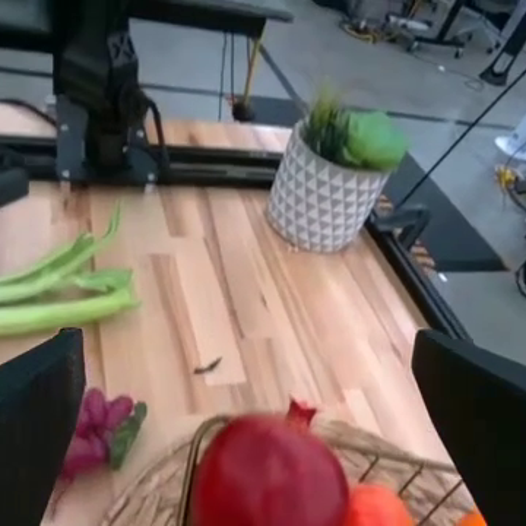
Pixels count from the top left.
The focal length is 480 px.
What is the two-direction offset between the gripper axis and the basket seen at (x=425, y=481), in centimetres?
Shift 13 centimetres to the right and 18 centimetres down.
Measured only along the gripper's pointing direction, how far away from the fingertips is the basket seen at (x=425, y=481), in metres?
The basket seen at (x=425, y=481) is 0.14 metres ahead.
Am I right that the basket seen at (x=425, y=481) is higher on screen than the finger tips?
No.
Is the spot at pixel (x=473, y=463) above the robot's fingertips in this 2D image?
No.
